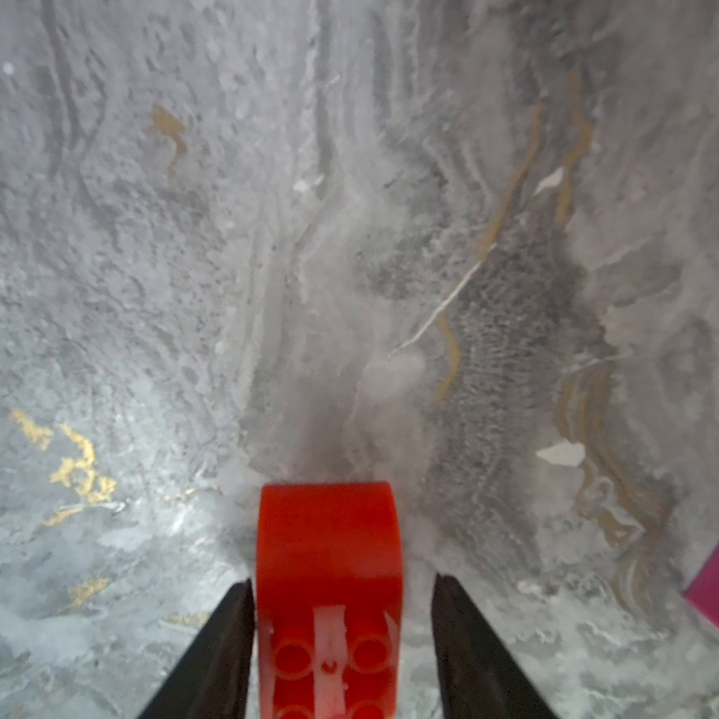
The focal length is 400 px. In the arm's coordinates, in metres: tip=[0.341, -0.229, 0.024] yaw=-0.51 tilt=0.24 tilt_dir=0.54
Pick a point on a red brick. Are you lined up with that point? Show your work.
Red brick: at (329, 584)
Spot straight below the gripper: (344, 596)
Error right in the image: about -0.004 m
Error up in the image: about 0.014 m
Image right, in the arm's axes = (cos(yaw), sin(yaw)) = (cos(-0.51), sin(-0.51)) = (0.873, -0.488)
Image up, in the arm's axes = (-sin(yaw), cos(yaw)) = (0.488, 0.873)
Move = error right * image right + error up * image up = -0.004 * (0.873, -0.488) + 0.014 * (0.488, 0.873) = (0.003, 0.014) m
Target = tip + move = (0.341, -0.229) + (0.003, 0.014) = (0.344, -0.215) m
Length of the move = sqrt(0.003^2 + 0.014^2) = 0.014 m
Lined up (within 0.02 m)? 0.014 < 0.02, so yes
